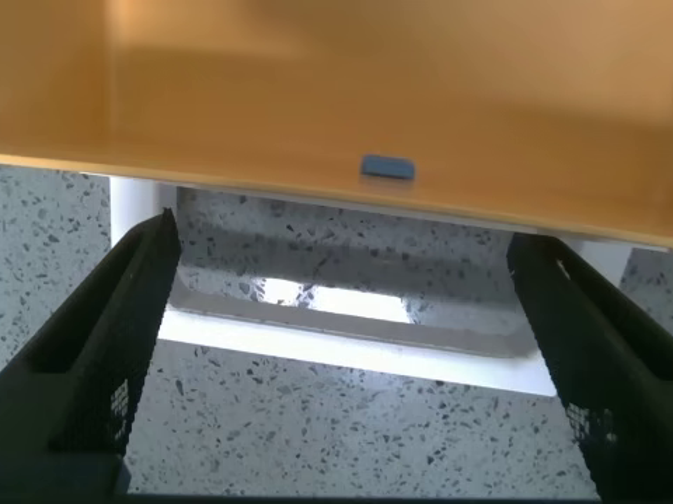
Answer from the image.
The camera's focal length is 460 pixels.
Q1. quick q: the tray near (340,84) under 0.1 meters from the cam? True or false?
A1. False

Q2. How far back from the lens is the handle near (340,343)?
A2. 17.2 centimeters

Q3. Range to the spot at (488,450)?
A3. 19.6 centimeters

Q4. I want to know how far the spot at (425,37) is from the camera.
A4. 14.3 centimeters

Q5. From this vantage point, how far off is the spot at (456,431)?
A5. 19.4 centimeters

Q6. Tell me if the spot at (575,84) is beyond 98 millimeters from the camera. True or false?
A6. True

